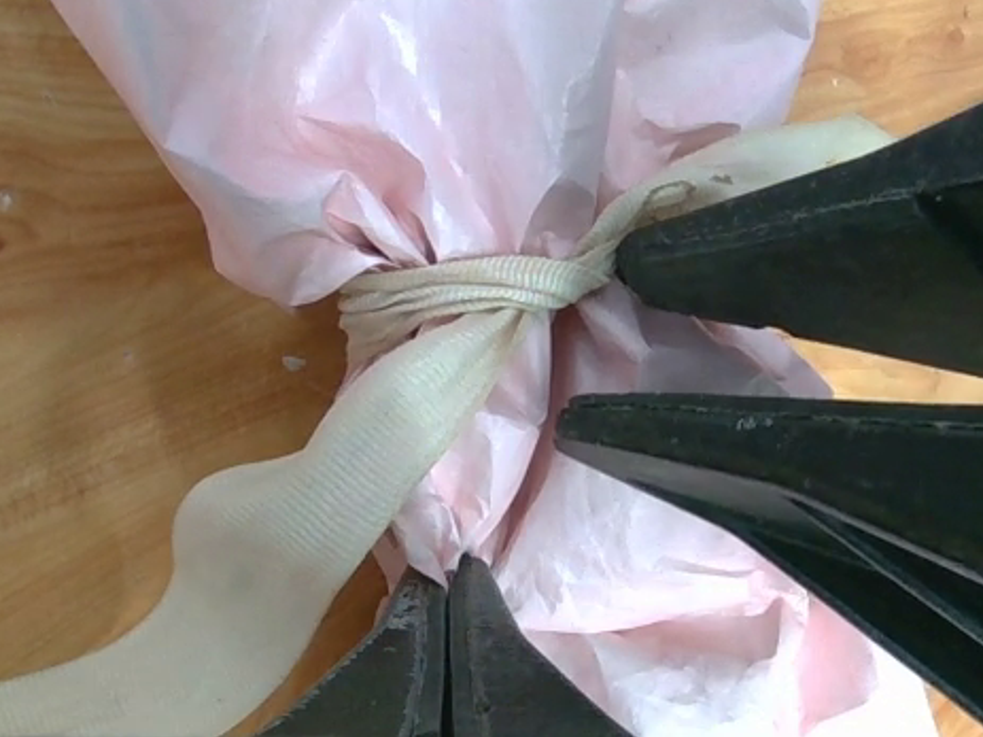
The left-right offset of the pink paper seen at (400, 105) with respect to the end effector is 0.6 centimetres left.
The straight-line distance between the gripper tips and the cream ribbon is 4.2 centimetres.
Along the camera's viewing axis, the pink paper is 11.0 centimetres out.
